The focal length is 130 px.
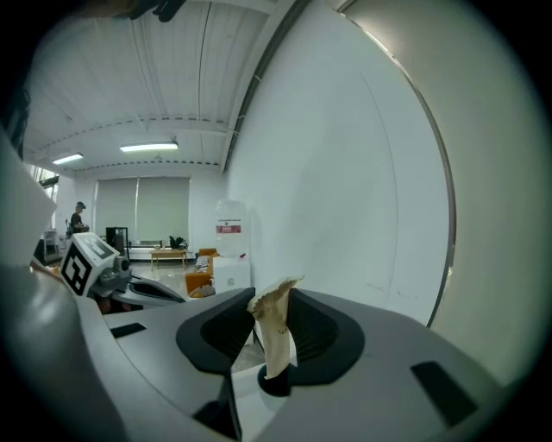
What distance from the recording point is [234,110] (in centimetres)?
138.9

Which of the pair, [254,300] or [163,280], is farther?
[163,280]

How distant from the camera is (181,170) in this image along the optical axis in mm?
3036

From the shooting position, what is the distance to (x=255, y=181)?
3.187ft

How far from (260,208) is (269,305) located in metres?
0.793

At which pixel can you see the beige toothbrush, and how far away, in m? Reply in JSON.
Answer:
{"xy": [274, 332], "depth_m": 0.097}

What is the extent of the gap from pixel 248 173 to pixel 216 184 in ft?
8.832

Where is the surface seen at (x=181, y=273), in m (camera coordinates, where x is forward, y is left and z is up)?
(2.420, 2.057, -1.121)

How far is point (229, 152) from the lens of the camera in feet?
8.540

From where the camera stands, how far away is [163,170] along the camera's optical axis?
2.831 m

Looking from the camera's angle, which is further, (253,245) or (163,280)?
(163,280)

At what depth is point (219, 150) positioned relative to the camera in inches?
105.67

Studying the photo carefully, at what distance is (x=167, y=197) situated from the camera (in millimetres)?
2956

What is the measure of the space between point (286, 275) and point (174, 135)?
2.986 metres

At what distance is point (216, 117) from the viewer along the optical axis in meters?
1.673

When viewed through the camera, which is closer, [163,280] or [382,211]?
[382,211]

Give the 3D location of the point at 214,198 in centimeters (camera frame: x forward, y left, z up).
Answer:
(334.0, 164.4, 64.0)

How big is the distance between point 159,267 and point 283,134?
3.729 meters
